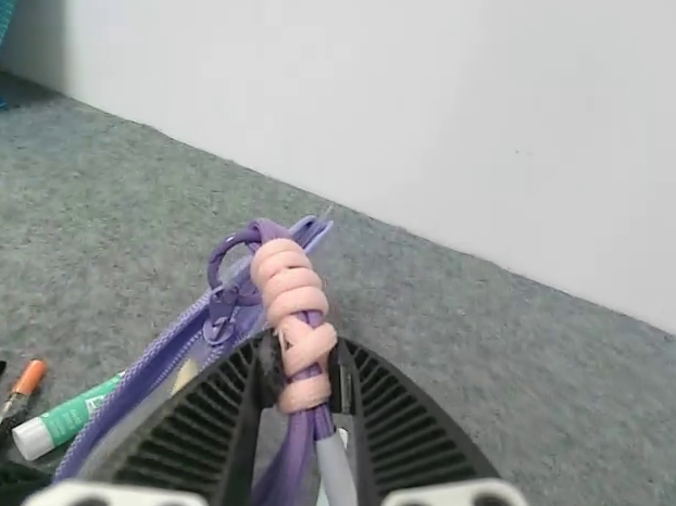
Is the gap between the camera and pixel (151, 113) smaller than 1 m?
Yes
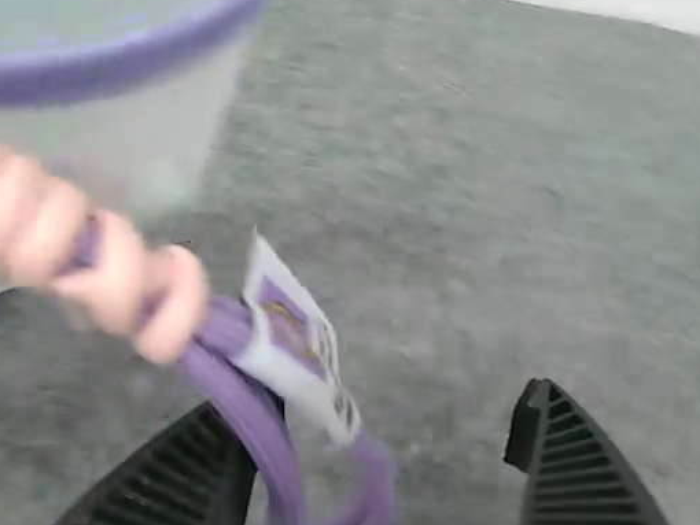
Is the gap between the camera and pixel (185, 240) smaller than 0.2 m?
No
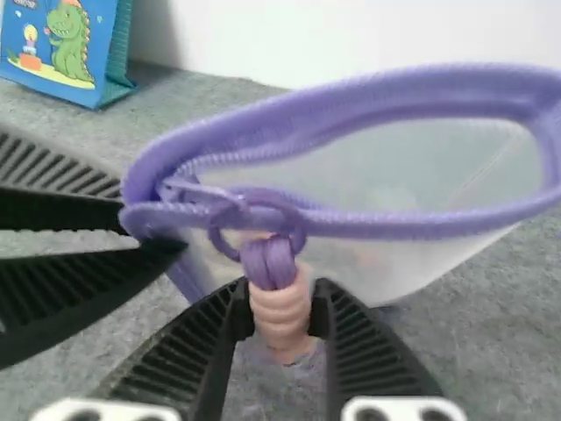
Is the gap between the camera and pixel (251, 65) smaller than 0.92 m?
Yes
